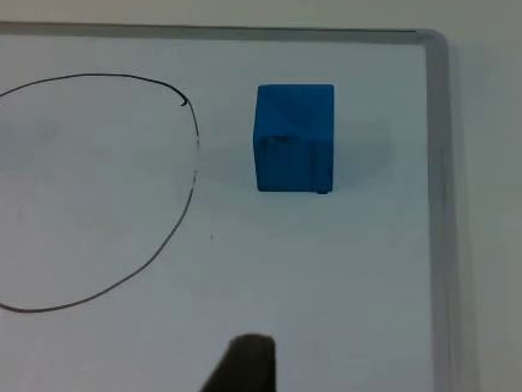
(1) So how far is the point at (11,134) from the blue cube seen at (293,139)?
Solution: 21.8 centimetres
(2) The point at (50,358) — depth?
Solution: 42.3 centimetres
(3) How far away does the point at (50,115) sit from the point where this was shot?
Solution: 55.1 centimetres
(4) How far does the camera sit from the blue cube seen at (293,139)?
Solution: 44.6 centimetres
(5) Compare the depth of the point at (50,299) and the point at (11,134). Which is farther?
Solution: the point at (11,134)
(6) From this vantage point, how far off is the point at (149,383)?
Solution: 40.8 centimetres
(7) How far is the point at (324,260) from me, looking through this camera?
Solution: 44.8 centimetres
(8) Need depth of the point at (477,215) from the camera.
Solution: 46.3 centimetres
